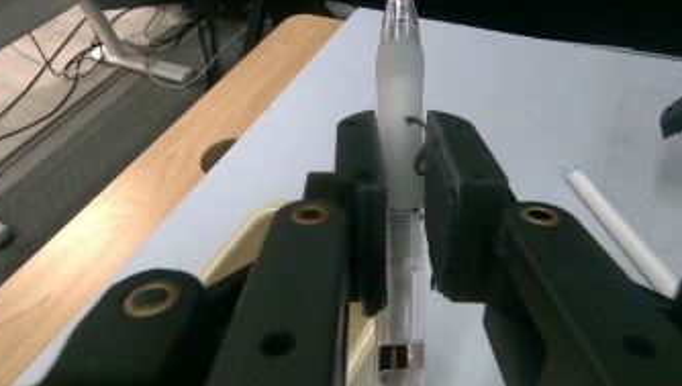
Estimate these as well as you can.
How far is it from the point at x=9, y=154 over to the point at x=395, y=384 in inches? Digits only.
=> 70.0
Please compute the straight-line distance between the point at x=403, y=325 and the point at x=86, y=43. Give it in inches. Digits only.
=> 86.4
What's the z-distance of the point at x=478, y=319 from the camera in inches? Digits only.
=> 10.5
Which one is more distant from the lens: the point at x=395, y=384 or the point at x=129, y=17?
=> point at x=129, y=17
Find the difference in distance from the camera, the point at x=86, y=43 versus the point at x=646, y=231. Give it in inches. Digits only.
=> 63.6
